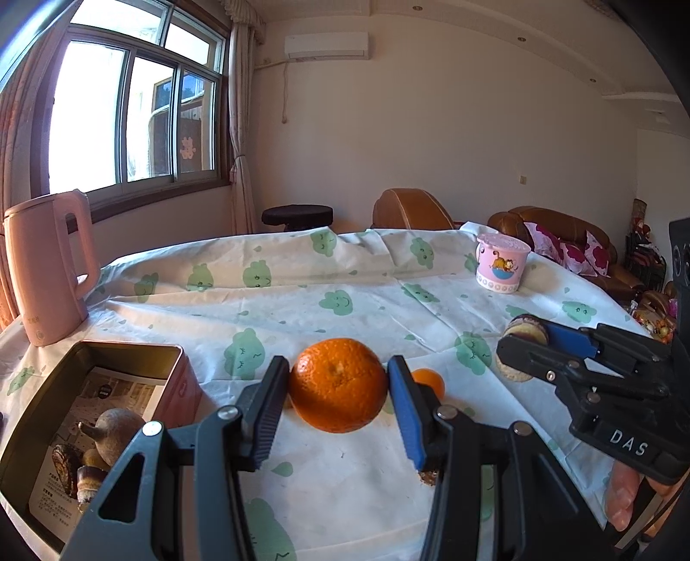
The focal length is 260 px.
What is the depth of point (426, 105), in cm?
191.6
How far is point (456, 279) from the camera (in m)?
0.436
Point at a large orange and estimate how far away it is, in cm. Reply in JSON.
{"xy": [339, 380], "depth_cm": 10.4}
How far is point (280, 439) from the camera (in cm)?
16.8
